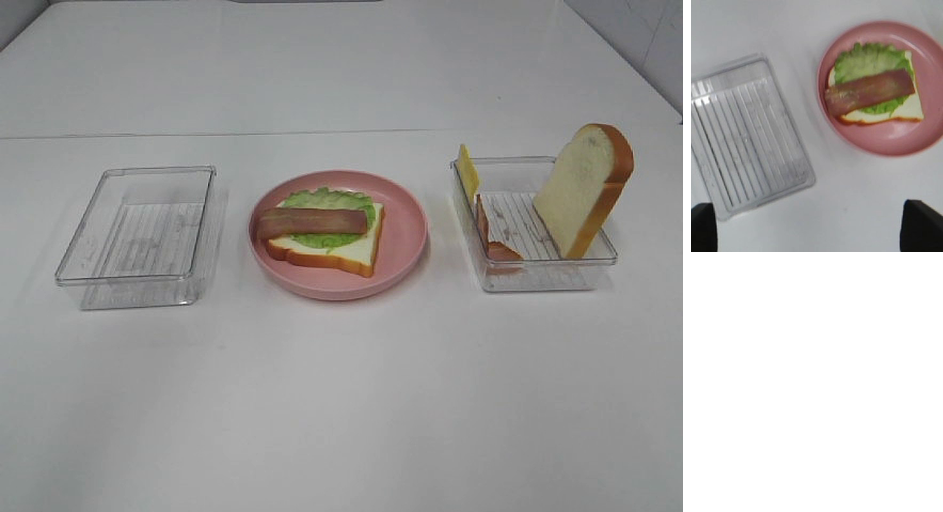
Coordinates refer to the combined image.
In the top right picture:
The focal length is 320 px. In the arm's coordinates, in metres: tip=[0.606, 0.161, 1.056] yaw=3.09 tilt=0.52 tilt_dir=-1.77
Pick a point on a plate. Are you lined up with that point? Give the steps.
Plate: pixel (938, 103)
Spot straight below the gripper: (782, 196)
Gap right in the image ≈ 0.227 m
Gap up in the image ≈ 0.141 m
Image right, in the arm's axes = (cos(yaw), sin(yaw)) = (cos(3.09), sin(3.09)) = (-0.999, 0.052)
Image up, in the arm's axes = (-sin(yaw), cos(yaw)) = (-0.052, -0.999)
Move = gap right × image right + gap up × image up = 0.227 × (-0.999, 0.052) + 0.141 × (-0.052, -0.999) = (-0.234, -0.129) m
New position = tip + move = (0.606, 0.161) + (-0.234, -0.129) = (0.372, 0.032) m
Length of the move = √((-0.234)² + (-0.129)²) = 0.267 m
Lined up (within 0.02 m)? 0.267 ≥ 0.02, so no
